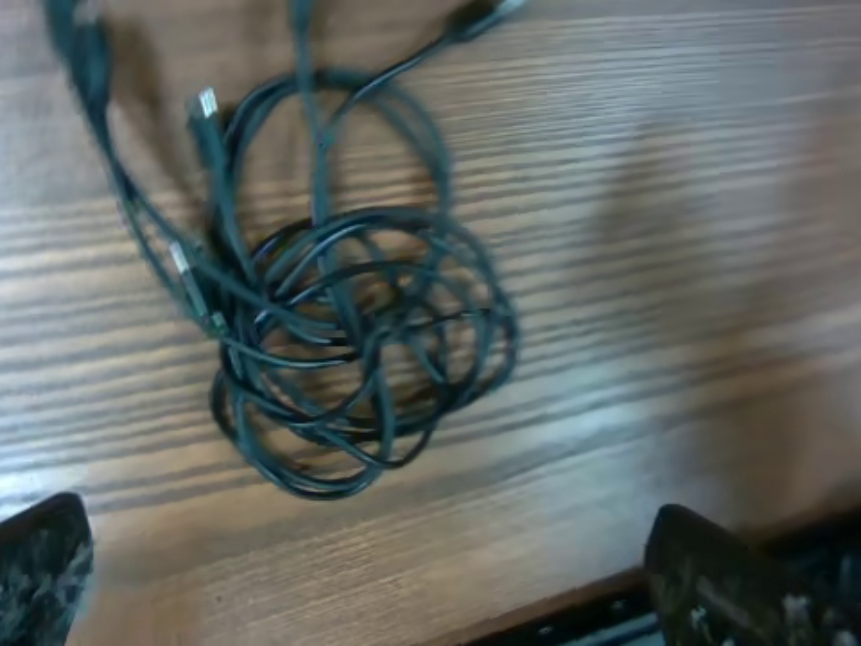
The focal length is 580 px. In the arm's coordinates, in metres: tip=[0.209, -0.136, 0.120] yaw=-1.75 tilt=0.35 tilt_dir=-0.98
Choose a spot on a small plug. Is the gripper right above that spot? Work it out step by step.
Small plug: at (465, 26)
Spot straight below the gripper: (287, 350)
Gap right in the image ≈ 0.069 m
Gap up in the image ≈ 0.115 m
Image right, in the arm's axes = (cos(yaw), sin(yaw)) = (cos(-1.75), sin(-1.75)) = (-0.178, -0.984)
Image up, in the arm's axes = (-sin(yaw), cos(yaw)) = (0.984, -0.178)
Move = gap right × image right + gap up × image up = 0.069 × (-0.178, -0.984) + 0.115 × (0.984, -0.178) = (0.101, -0.088) m
Target = tip + move = (0.209, -0.136) + (0.101, -0.088) = (0.310, -0.224) m
Length of the move = √(0.101² + (-0.088)²) = 0.134 m
Lined up (within 0.02 m)? 0.134 ≥ 0.02, so no
